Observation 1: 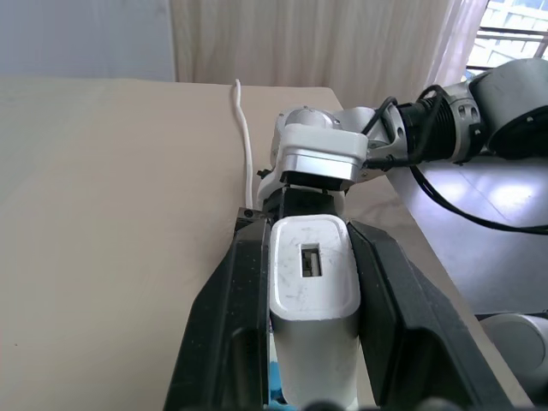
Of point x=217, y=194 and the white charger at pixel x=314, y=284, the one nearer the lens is the white charger at pixel x=314, y=284.
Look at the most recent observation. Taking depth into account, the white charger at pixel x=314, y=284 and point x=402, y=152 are 9.1 inches apart.
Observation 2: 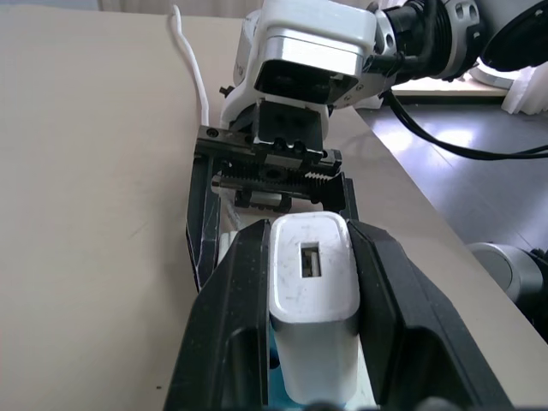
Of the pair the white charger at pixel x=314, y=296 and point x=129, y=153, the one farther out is point x=129, y=153.
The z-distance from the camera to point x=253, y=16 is 9.0 inches.
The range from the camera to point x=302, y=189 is 7.6 inches.
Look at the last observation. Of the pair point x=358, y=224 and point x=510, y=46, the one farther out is point x=510, y=46.
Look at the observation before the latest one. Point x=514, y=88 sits 10.4 inches from the camera.
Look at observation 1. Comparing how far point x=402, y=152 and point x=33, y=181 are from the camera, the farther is point x=33, y=181.
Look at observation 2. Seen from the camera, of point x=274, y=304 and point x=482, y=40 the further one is point x=482, y=40.
